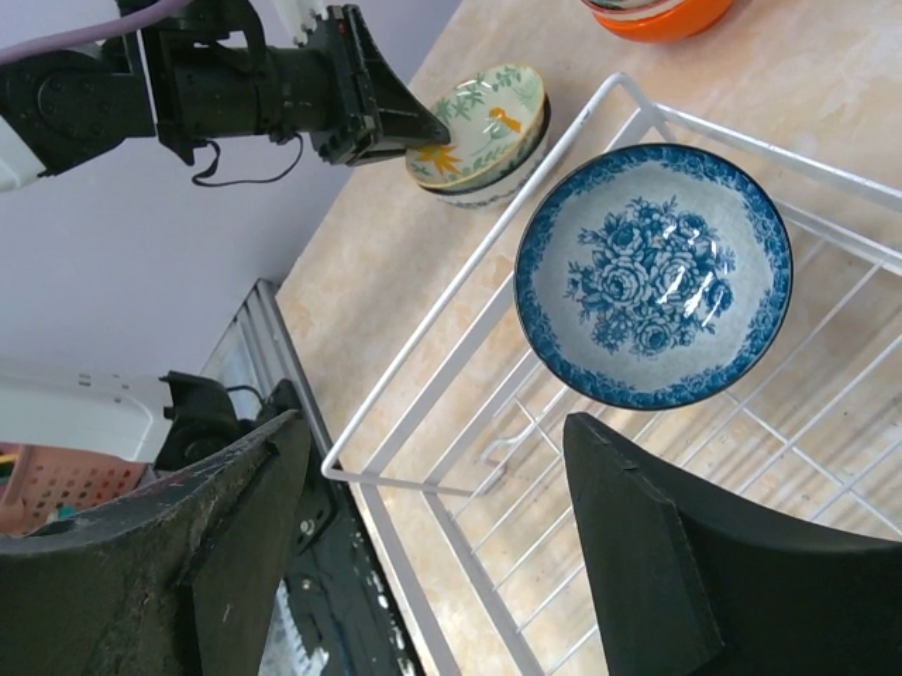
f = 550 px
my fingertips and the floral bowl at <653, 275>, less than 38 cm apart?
Yes.

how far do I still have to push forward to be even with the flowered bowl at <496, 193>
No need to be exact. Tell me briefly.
Around 30 cm to go.

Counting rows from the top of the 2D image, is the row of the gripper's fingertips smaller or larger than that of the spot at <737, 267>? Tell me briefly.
The row number is larger for the gripper's fingertips.

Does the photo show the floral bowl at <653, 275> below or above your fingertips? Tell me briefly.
In the photo, the floral bowl at <653, 275> is above the fingertips.

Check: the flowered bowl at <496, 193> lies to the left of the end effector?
No.

